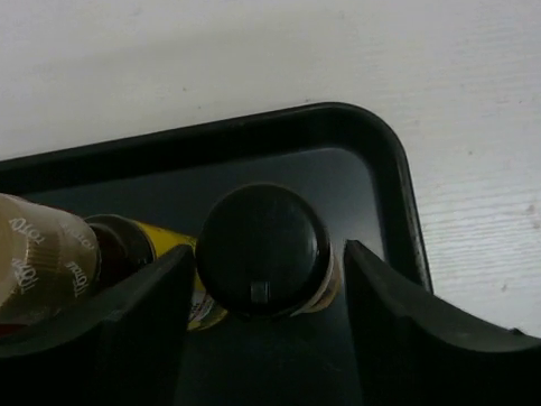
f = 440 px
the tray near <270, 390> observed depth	21.9 cm
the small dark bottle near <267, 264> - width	4.0 cm
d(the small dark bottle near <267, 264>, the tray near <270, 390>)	11.9 cm
